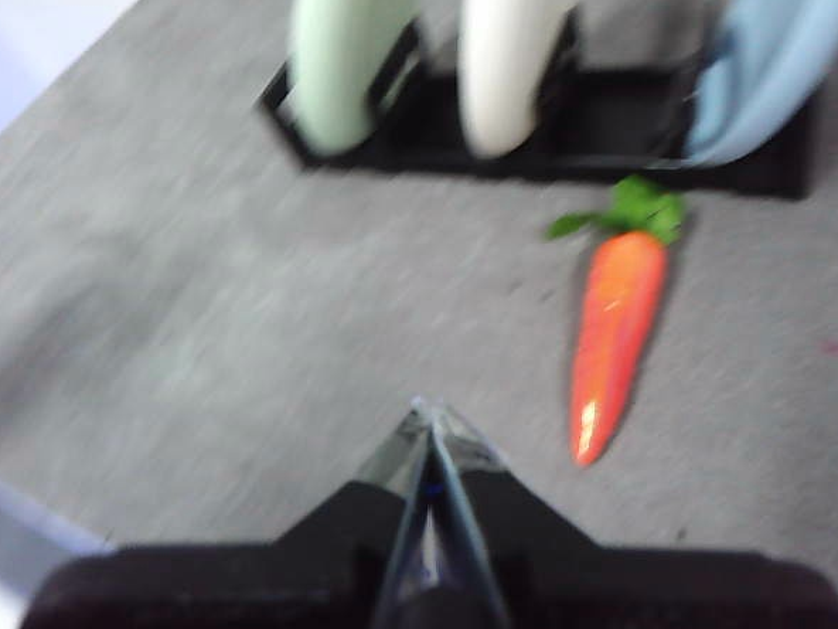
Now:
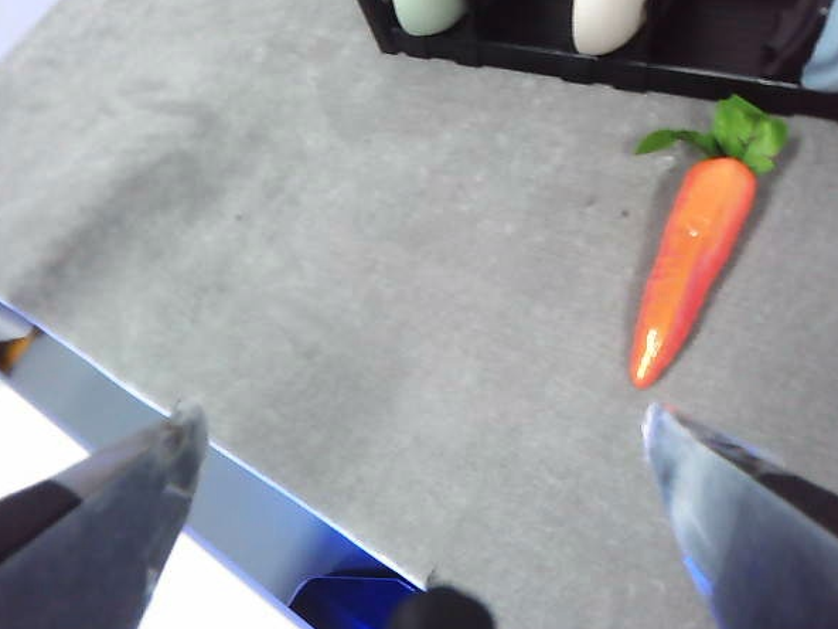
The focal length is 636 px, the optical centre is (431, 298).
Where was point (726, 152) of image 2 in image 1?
[632, 228]
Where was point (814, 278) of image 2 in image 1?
[732, 336]
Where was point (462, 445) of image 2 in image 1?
hidden
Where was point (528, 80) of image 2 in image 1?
[442, 182]
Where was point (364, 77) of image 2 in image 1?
[285, 195]
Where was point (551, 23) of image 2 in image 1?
[456, 131]
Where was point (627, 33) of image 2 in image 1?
[525, 132]
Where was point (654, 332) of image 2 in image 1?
[590, 407]
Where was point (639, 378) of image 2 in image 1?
[583, 455]
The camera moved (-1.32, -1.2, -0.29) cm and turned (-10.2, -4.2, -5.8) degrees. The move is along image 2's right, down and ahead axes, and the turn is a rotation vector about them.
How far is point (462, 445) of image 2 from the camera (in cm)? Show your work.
In image 1: hidden, so can't triangulate
Depth ≈ 37.2 cm
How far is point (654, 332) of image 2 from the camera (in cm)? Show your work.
In image 1: (590, 407)
Lens distortion: small
Without the rotation = (590, 407) rotated by (10.2, 4.2, 5.8) degrees = (631, 312)
Shift in x = 631 - 654 = -23 px
Pixels from centre = 631 - 431 = 200 px
Depth = (focal length × move right - pixels from centre × move ahead) / shift = (636 × (-1.32) - 200 × (-0.29)) / (-23) = (-839.52 - (-58)) / (-23) = -781.52 / (-23) = 34.0 cm
